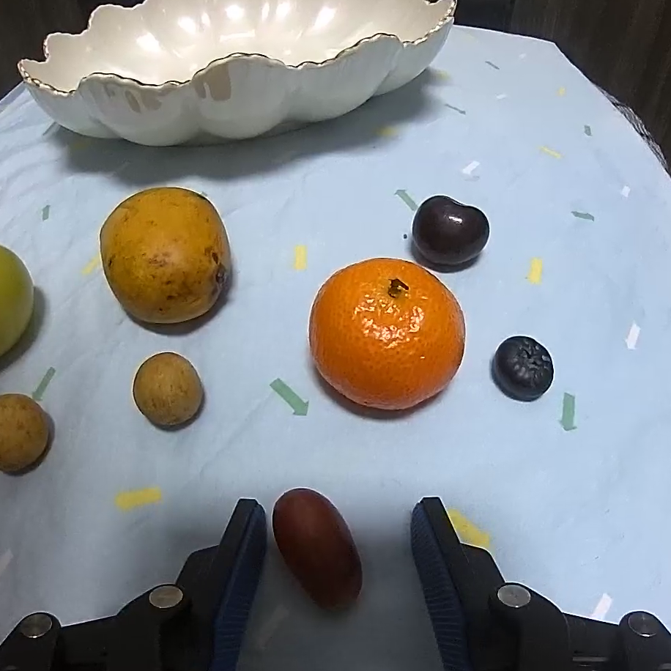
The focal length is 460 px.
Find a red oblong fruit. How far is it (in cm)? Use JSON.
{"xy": [317, 546], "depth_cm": 10.8}
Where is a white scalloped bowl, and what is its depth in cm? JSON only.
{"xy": [156, 108], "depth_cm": 16.0}
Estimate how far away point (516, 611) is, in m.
0.071
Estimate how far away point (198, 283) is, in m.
0.140
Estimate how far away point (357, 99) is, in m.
0.188
